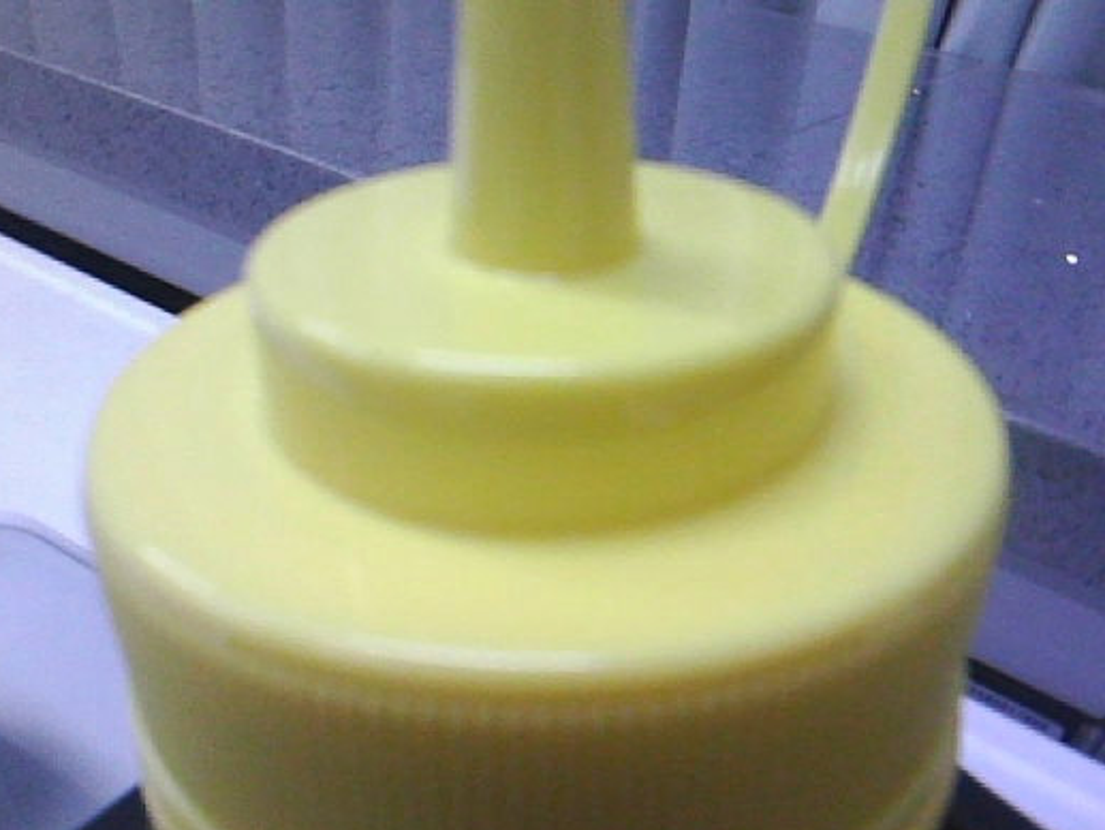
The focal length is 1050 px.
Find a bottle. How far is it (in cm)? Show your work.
Position in the image: (546, 529)
Edge pixels: (92, 513), (1001, 513)
Size in the image = 1001 − 92 = 909 px
Physical size ≈ 5.4 cm
Distance = focal length × physical size ÷ size in the image = 1050 × 5.4 ÷ 909 = 6.2 cm
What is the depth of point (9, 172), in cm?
50.8
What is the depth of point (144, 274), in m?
0.49
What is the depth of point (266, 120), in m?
0.43
